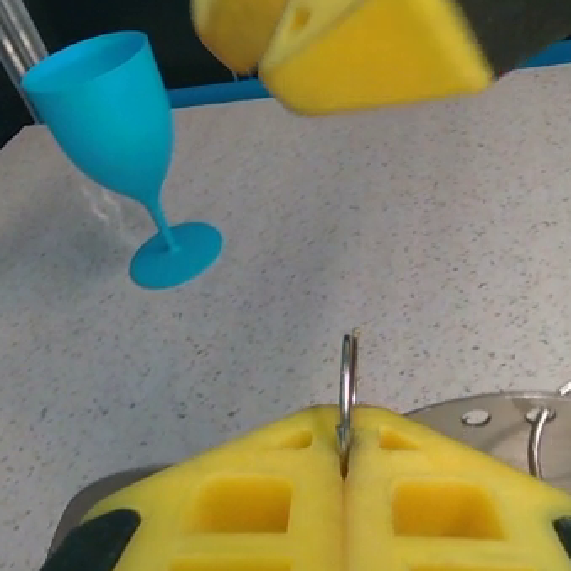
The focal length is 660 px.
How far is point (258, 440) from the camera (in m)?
0.080
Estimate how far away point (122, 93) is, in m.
0.394
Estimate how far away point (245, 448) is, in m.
0.078
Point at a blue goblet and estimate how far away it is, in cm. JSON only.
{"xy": [98, 95], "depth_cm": 38.6}
